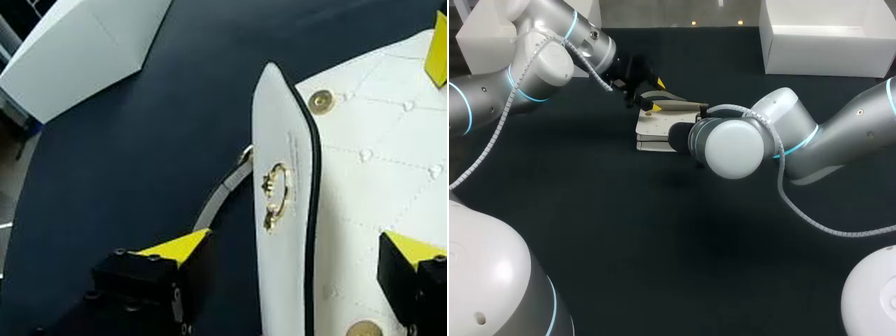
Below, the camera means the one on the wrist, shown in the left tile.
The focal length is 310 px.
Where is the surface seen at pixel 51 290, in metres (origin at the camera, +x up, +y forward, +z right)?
(-0.156, 0.329, -0.223)

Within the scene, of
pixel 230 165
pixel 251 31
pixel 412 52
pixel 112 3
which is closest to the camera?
pixel 412 52

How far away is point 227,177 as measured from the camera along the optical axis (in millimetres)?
272

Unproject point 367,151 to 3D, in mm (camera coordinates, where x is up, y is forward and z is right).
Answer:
(8, 160, 79)

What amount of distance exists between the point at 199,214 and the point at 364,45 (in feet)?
0.743

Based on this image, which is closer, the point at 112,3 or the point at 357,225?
the point at 357,225

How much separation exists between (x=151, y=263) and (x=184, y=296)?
14 millimetres

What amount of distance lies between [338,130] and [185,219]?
0.157m

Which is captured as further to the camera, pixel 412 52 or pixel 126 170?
pixel 126 170

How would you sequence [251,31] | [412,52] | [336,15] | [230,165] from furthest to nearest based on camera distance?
[251,31] → [336,15] → [230,165] → [412,52]

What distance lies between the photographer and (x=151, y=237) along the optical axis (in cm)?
28.5

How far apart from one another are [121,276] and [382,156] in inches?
5.55

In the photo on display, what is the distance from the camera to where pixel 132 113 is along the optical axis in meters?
0.415

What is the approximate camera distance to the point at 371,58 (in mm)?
187

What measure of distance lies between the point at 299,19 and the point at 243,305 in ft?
1.045

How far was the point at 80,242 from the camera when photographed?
0.338m

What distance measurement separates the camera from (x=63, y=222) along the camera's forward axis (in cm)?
37.8

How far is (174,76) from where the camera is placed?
1.344 feet

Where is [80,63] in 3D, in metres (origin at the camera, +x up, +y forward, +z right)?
(0.157, 0.453, -0.240)

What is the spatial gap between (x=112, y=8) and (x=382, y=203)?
45.3 centimetres

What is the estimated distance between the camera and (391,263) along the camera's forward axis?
9.1 centimetres

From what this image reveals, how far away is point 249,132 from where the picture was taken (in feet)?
0.944

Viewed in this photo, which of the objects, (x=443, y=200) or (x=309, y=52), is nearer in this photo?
(x=443, y=200)
